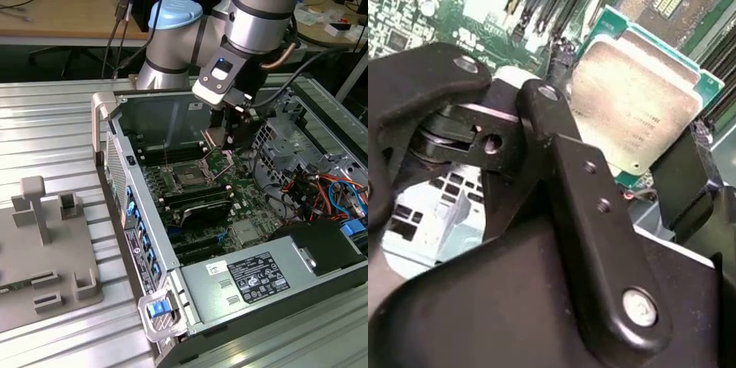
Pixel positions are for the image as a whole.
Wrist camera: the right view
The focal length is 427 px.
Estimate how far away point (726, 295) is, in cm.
9.1
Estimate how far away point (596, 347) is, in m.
0.065
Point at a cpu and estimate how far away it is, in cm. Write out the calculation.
Pixel: (642, 99)
Edge pixels: (580, 50), (677, 137)
Span in pixels = √((677 − 580)² + (137 − 50)²) = 130 px
Physical span ≈ 4.6 cm
Depth = focal length × physical span / span in pixels = 427 × 4.6 / 130 = 15.1 cm
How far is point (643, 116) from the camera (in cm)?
14.7
